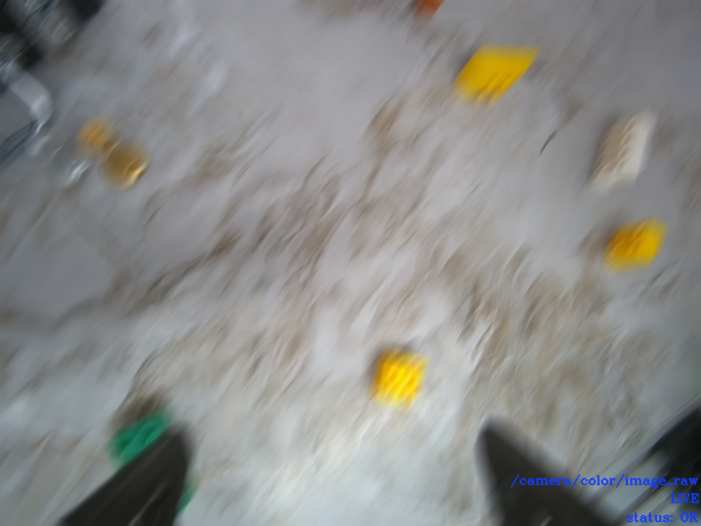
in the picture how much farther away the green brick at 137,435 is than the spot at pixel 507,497 10.9 cm.
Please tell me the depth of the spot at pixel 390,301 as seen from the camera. 27.1 cm.
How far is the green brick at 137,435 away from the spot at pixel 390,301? 21.3 cm.
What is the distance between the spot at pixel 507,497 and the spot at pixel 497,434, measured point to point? 1.4 cm.
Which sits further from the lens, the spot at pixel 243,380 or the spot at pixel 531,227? The spot at pixel 531,227.
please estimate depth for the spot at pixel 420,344 27.2 cm.
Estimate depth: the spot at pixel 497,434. 8.6 cm.
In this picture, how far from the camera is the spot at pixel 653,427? 32.4 cm.
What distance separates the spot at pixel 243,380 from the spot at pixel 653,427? 42.1 cm.
